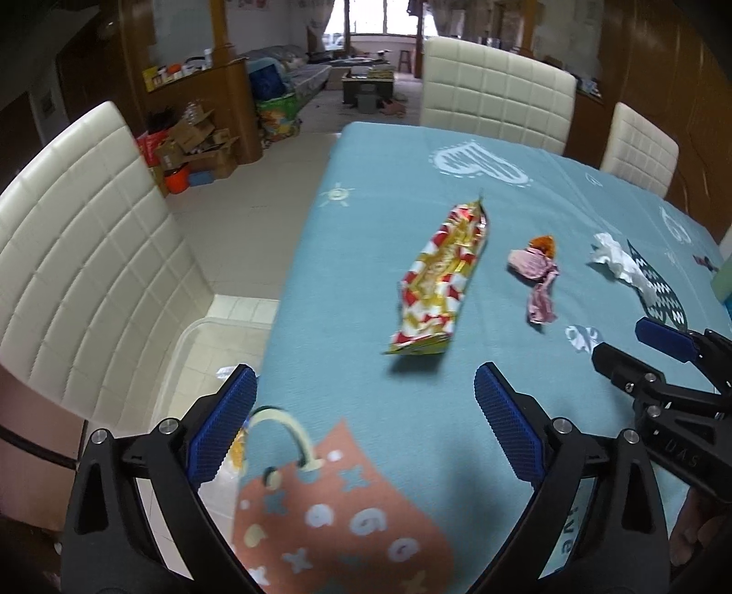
Query: How far should the jaws open to grab the foil snack wrapper at (437, 283)? Report lengths in metres.
Result: 0.048 meters
